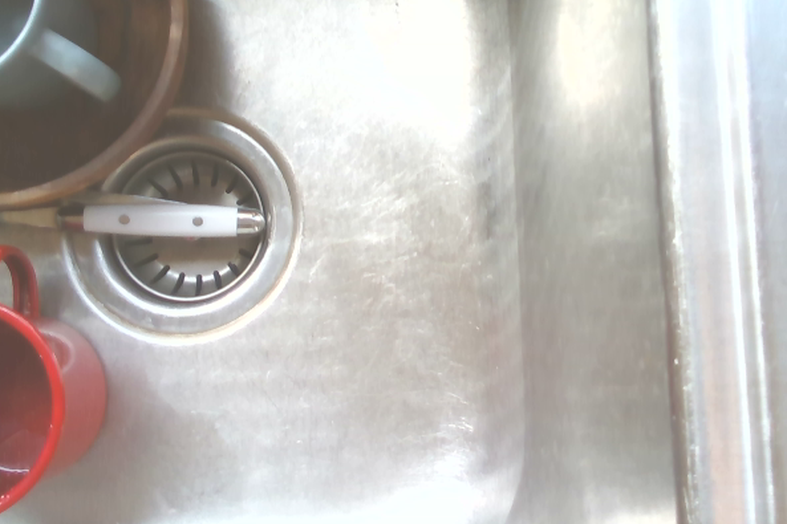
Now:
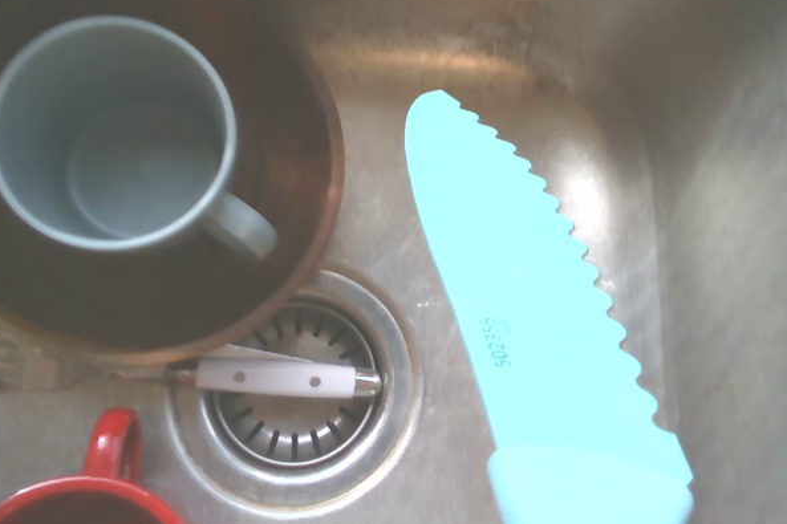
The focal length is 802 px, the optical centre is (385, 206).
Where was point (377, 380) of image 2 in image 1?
[260, 218]
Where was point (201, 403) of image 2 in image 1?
[96, 247]
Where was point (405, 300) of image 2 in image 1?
[281, 140]
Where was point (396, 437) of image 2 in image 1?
[279, 268]
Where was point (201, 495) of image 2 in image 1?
[102, 327]
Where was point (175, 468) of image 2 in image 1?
[77, 304]
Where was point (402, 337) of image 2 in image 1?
[281, 175]
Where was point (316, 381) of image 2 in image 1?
[198, 221]
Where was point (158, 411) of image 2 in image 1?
[57, 255]
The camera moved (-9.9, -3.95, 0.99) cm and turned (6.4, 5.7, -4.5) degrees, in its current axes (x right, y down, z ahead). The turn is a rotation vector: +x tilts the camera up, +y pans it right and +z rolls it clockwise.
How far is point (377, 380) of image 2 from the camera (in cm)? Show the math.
Match in image 1: (260, 218)
Lens distortion: small
Without the rotation = (260, 218) rotated by (-6.4, -5.7, 4.5) degrees = (171, 296)
Shift in x = 171 - 377 = -206 px
Pixels from centre = 171 - 385 = -214 px
Depth = (focal length · move right - pixels from centre · move ahead) / shift = (802 · (-9.9) - (-214) · 0.99) / (-206) = (-7939.8 - (-211.86)) / (-206) = -7727.94 / (-206) = 37.5 cm
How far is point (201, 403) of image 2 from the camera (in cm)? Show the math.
Match in image 1: (96, 247)
Lens distortion: small
Without the rotation = (96, 247) rotated by (-6.4, -5.7, 4.5) degrees = (-8, 314)
Shift in x = -8 - 201 = -209 px
Pixels from centre = -8 - 385 = -393 px
Depth = (focal length · move right - pixels from centre · move ahead) / shift = (802 · (-9.9) - (-393) · 0.99) / (-209) = (-7939.8 - (-389.07)) / (-209) = -7550.73 / (-209) = 36.1 cm
